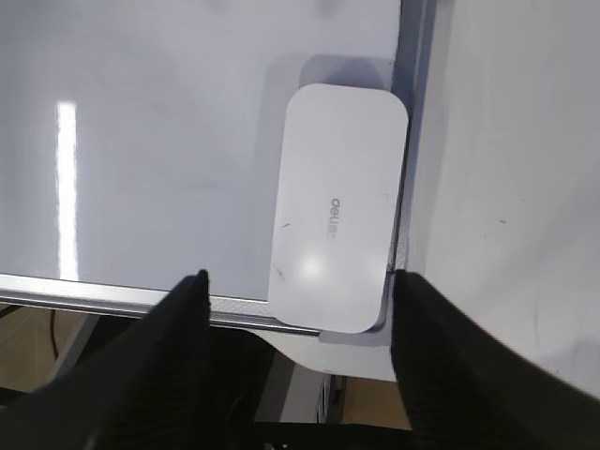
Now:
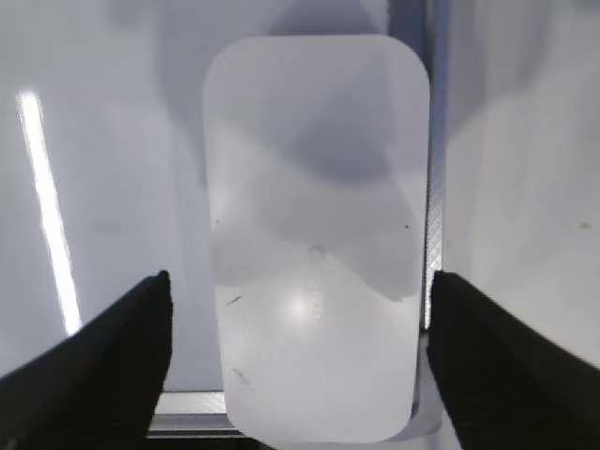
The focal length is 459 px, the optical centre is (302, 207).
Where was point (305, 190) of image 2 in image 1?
[334, 168]
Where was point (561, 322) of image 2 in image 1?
[481, 285]
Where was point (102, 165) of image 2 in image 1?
[213, 145]
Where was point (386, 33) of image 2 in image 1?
[389, 91]
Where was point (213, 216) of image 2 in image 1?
[282, 176]
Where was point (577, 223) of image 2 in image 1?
[494, 220]
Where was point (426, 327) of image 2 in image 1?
[394, 269]
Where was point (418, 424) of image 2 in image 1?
[382, 335]
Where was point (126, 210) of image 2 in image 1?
[221, 174]
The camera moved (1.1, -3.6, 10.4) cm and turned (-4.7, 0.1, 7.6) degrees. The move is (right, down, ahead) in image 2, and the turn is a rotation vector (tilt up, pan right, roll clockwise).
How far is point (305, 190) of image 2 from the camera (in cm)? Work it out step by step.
Match in image 1: (334, 168)
Lens distortion: small
Without the rotation = (334, 168) rotated by (4.7, -0.1, -7.6) degrees = (326, 126)
Parallax in y = 126 − 190 = -64 px
Pixels from centre = 126 − 207 = -81 px
Depth = (focal length × move down − pixels from centre × move ahead) / parallax = (459 × (-3.6) − (-81) × 10.4) / (-64) = (-1652.4 − (-842.4)) / (-64) = -810 / (-64) = 12.7 cm
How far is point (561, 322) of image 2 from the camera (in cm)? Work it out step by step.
Match in image 1: (481, 285)
Lens distortion: small
Without the rotation = (481, 285) rotated by (4.7, -0.1, -7.6) degrees = (485, 223)
Parallax in y = 223 − 322 = -99 px
Pixels from centre = 223 − 207 = 16 px
Depth = (focal length × move down − pixels from centre × move ahead) / parallax = (459 × (-3.6) − 16 × 10.4) / (-99) = (-1652.4 − 166.4) / (-99) = -1818.8 / (-99) = 18.4 cm
